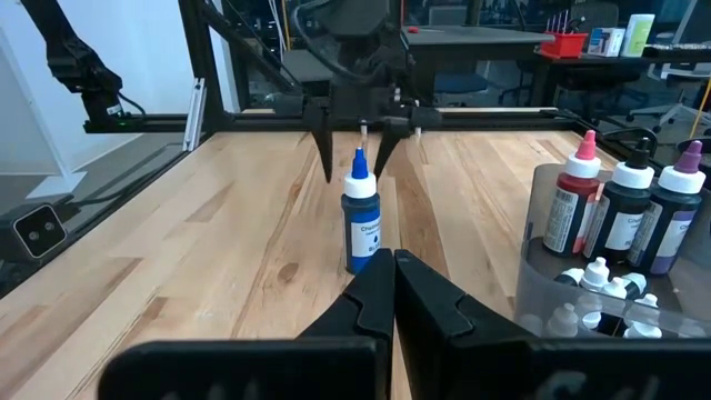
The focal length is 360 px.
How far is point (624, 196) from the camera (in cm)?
30.2
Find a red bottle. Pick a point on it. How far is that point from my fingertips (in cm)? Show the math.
Where the fingertips would meet: pixel (395, 262), depth ≈ 10.9 cm
Red bottle: pixel (579, 183), depth ≈ 31.9 cm
Forward = object depth − fingertip depth = 31.9 − 10.9 = 21.0 cm
Right of the fingertips ≈ 18.4 cm
Down from the fingertips ≈ -3.4 cm
Straight-line distance = √(forward² + right² + down²) = √(21.0² + 18.4² + (-3.4)²) = 28.1 cm
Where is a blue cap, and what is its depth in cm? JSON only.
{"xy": [359, 172], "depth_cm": 30.3}
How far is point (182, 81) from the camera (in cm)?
353.2
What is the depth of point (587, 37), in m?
2.12
